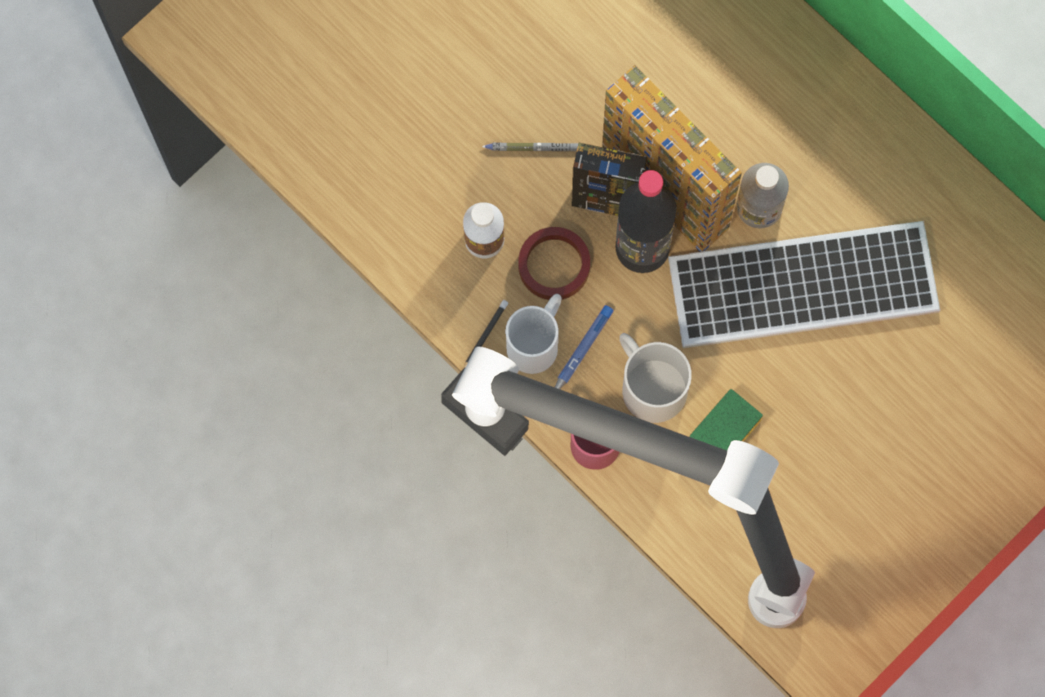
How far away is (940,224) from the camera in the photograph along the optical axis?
12.257 ft

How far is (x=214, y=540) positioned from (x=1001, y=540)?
134.4 cm

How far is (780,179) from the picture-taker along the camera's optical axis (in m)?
3.636

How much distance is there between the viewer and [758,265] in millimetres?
3706

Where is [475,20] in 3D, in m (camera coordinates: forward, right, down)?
(3.814, -0.067, -0.466)

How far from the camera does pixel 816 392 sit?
144.85 inches

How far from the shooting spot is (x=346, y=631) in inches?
169.07

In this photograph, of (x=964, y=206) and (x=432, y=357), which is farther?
(x=432, y=357)

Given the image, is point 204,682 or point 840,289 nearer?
point 840,289

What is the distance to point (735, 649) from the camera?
14.051 ft

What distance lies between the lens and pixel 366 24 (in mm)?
3814

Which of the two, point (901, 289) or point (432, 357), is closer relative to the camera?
point (901, 289)

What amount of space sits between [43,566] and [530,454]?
0.805m

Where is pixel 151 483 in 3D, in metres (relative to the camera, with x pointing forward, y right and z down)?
(4.355, -0.602, 0.219)

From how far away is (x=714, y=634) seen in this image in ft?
14.070

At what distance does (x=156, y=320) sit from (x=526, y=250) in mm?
943

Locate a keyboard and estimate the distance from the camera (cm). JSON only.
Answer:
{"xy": [803, 284], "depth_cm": 370.2}

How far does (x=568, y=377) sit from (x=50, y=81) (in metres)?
1.303
